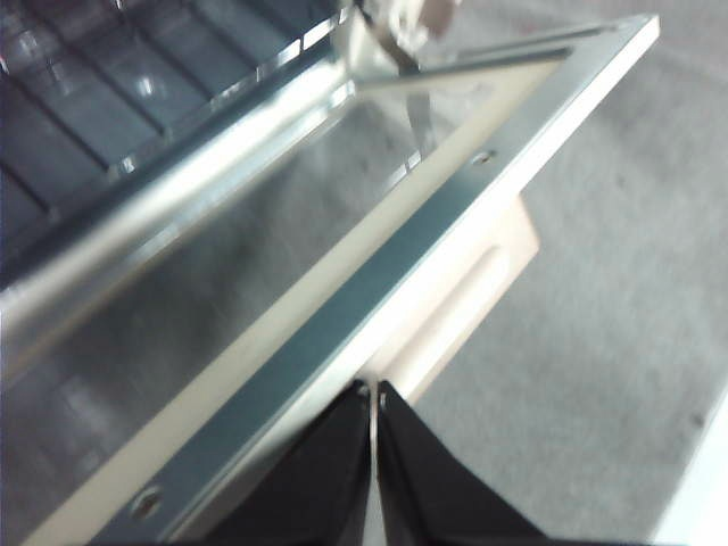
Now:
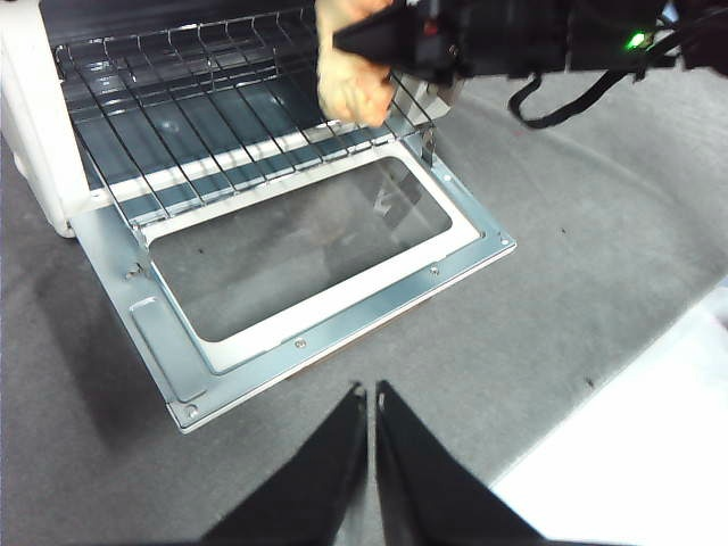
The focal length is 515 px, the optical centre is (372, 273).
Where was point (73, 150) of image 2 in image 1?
out of view
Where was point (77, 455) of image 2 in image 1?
out of view
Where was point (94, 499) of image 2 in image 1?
out of view
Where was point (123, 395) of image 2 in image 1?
out of view
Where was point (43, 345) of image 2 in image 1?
out of view
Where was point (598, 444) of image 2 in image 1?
[722, 510]
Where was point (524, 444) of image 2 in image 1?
out of view
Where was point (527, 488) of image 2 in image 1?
out of view
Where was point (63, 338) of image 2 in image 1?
out of view
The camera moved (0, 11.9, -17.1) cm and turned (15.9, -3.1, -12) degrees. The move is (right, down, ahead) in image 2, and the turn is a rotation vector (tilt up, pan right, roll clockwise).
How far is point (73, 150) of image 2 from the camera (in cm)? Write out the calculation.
Same point in image 1: out of view, so can't triangulate
Estimated depth ≈ 29.2 cm
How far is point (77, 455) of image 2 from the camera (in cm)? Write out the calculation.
Same point in image 1: out of view, so can't triangulate
Estimated depth ≈ 30.7 cm
